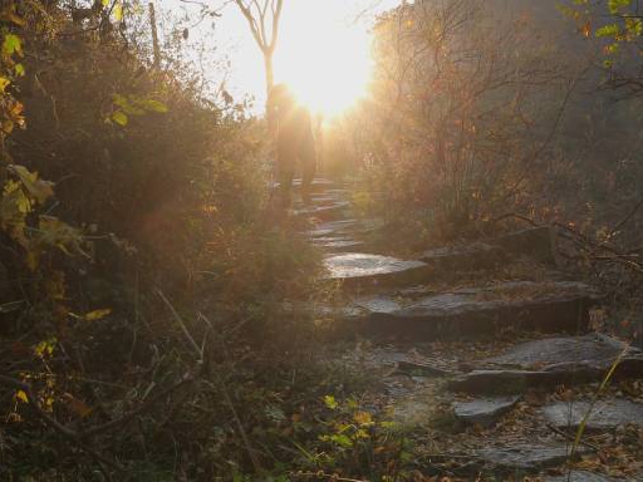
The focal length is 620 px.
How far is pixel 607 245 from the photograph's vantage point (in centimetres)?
785

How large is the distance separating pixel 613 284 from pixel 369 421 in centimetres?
558

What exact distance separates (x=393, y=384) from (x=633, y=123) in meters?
32.3

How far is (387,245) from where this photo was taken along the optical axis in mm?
8575

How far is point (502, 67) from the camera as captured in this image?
8.70m

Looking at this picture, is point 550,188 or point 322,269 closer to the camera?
point 322,269

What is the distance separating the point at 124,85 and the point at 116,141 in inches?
20.8

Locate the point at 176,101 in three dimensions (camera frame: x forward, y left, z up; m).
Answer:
(5.51, 1.27, 1.23)

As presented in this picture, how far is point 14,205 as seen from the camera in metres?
1.47

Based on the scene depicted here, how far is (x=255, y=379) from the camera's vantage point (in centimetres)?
423

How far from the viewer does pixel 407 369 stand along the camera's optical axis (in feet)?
16.5

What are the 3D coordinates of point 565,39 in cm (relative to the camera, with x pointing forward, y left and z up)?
(3578, -1452, 1199)

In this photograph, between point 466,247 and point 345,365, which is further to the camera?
point 466,247

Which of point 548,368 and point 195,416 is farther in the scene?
point 548,368

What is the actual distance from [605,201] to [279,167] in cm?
2086

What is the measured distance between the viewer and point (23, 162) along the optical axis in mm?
3717

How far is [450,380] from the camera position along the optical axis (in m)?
4.64

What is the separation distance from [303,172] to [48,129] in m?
7.41

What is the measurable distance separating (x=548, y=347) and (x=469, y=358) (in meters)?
0.71

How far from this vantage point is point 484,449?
3.66 meters

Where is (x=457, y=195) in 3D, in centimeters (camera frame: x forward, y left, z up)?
(810, -181, 61)

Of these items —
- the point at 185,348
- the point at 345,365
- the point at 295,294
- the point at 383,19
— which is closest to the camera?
the point at 185,348

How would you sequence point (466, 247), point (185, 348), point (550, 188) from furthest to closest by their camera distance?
point (550, 188) > point (466, 247) > point (185, 348)
